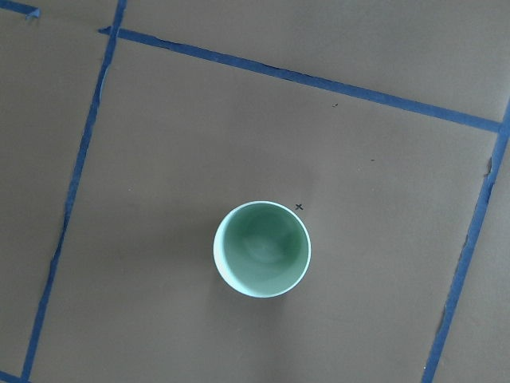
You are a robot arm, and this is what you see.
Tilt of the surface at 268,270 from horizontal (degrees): 82 deg
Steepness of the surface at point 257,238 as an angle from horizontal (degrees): 2 deg
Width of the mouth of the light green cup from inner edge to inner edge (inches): 2.8 inches
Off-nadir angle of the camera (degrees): 7 deg
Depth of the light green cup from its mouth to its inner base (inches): 3.1 inches
